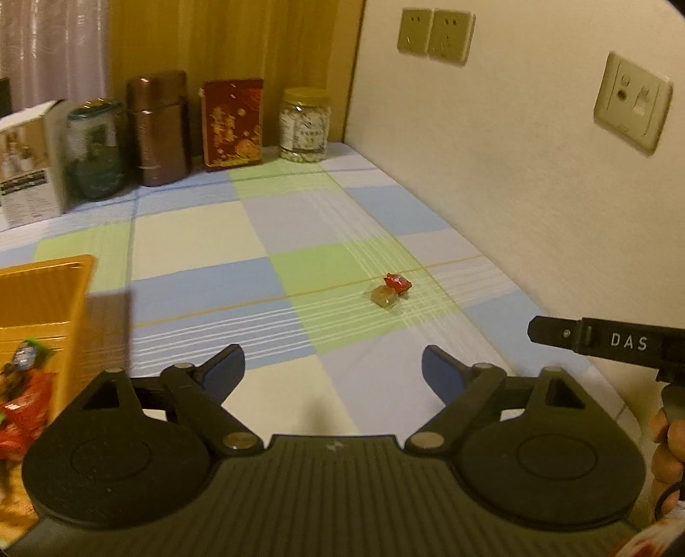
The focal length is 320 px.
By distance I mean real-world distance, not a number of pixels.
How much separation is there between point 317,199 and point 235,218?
133 millimetres

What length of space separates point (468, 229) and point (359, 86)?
1.306ft

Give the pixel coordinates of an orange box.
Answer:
(46, 300)

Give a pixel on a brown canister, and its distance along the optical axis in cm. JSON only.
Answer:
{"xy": [158, 128], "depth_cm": 42.7}

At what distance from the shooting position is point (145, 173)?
1.521 ft

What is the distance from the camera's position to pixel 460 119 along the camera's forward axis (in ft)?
1.358

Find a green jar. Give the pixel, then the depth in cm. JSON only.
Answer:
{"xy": [94, 150], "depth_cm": 38.1}

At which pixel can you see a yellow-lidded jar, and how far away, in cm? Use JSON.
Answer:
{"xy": [305, 125], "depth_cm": 54.6}

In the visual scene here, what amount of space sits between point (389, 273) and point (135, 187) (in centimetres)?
45.4

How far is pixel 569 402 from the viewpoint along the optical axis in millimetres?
67

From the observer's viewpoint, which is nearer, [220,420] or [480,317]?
[220,420]

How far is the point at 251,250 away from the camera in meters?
0.379

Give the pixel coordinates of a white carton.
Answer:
[30, 163]

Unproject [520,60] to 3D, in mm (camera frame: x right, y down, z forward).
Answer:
(239, -268, 289)

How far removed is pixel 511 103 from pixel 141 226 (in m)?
0.531

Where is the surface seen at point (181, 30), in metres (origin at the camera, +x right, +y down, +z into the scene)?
(-0.269, -0.429, 0.401)

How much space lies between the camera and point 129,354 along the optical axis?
245 mm

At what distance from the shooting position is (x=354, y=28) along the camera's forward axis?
1.766 ft

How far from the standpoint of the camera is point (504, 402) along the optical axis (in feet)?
0.271

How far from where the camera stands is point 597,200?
0.260 meters

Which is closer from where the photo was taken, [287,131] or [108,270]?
[108,270]

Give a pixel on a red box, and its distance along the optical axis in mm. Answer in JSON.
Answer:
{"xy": [233, 122], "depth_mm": 489}
